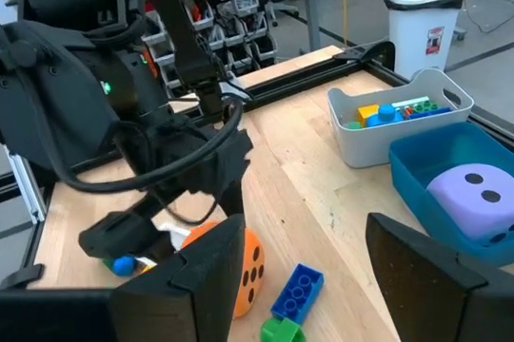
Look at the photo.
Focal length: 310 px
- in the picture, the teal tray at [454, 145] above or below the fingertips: above
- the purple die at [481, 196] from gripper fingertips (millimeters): 286
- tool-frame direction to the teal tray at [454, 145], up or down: down
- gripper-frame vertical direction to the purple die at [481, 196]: down
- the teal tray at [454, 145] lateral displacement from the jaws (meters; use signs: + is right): 0.252
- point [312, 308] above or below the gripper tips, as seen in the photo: below
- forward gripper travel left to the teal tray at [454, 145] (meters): 0.335
